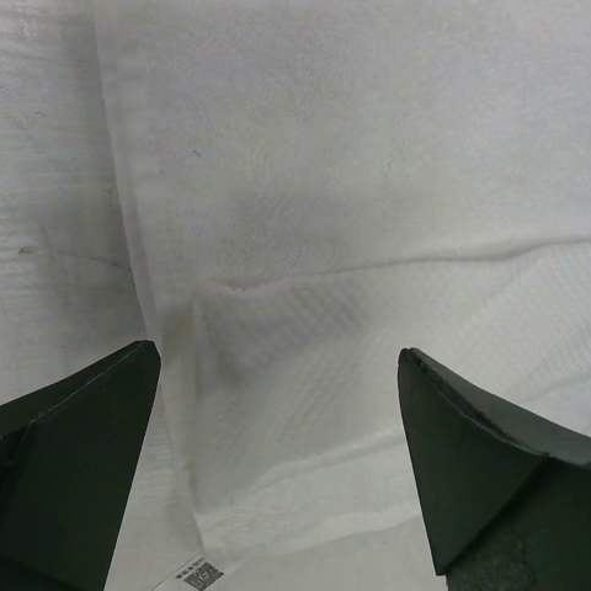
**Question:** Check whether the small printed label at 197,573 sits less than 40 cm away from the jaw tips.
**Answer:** yes

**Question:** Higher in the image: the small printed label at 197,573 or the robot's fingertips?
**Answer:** the robot's fingertips

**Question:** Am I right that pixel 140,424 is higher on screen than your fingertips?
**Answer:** no

